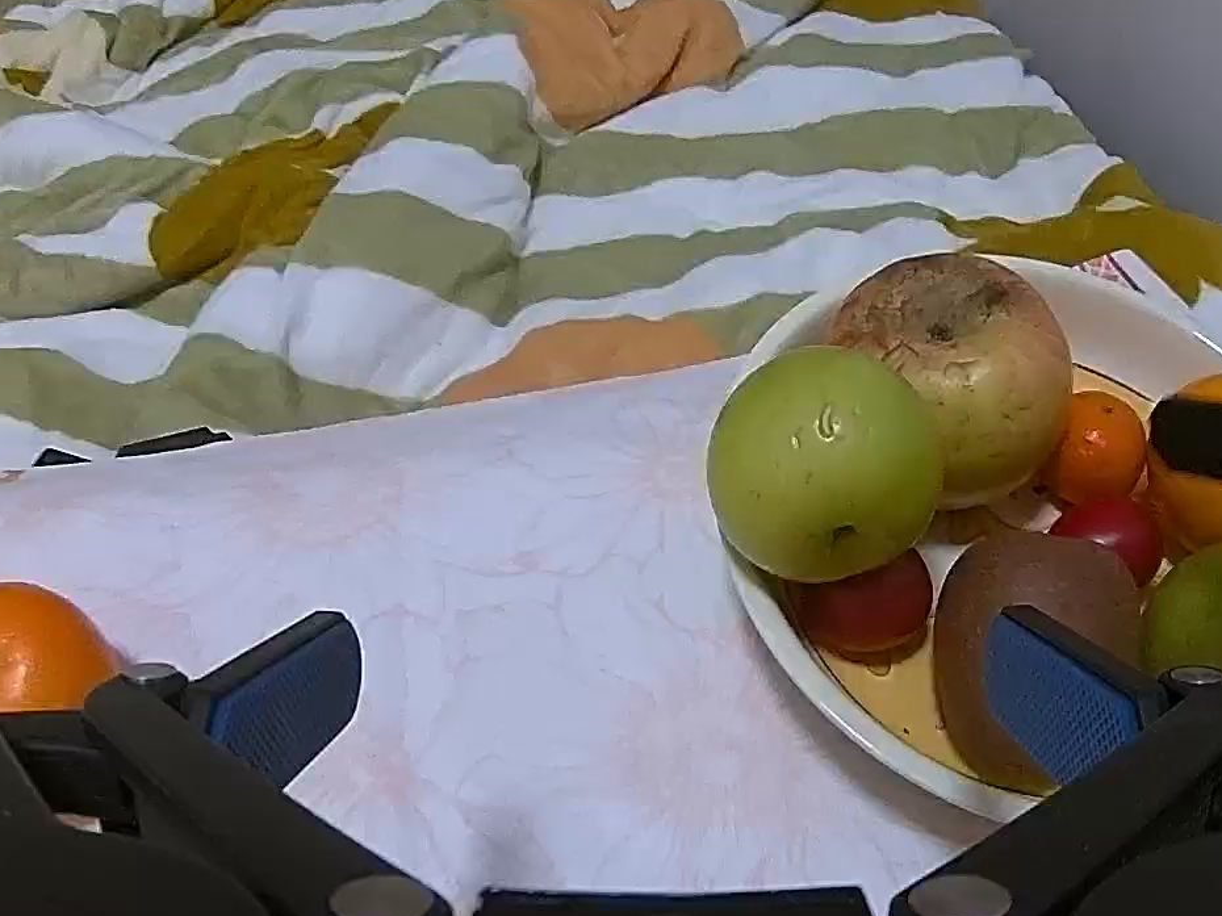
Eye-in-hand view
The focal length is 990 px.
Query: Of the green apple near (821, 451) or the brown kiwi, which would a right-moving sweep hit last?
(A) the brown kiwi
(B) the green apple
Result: (A)
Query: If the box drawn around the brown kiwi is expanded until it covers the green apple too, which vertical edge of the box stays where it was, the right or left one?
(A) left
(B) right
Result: (B)
